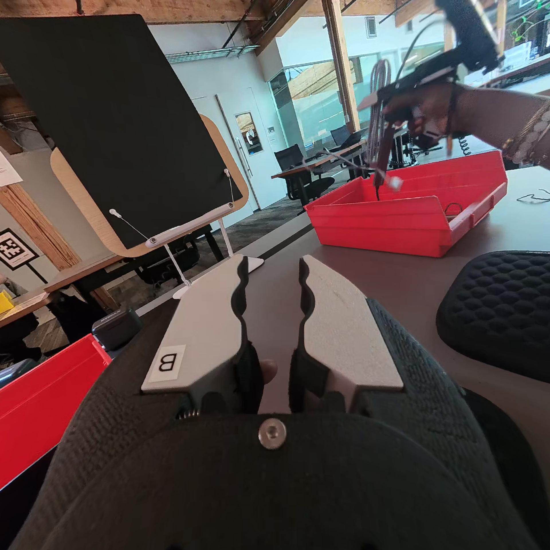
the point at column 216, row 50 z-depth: 161 in
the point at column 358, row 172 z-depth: 123 in
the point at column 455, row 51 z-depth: 12 in
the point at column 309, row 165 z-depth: 93 in
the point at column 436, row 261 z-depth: 14 in
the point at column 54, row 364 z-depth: 11 in
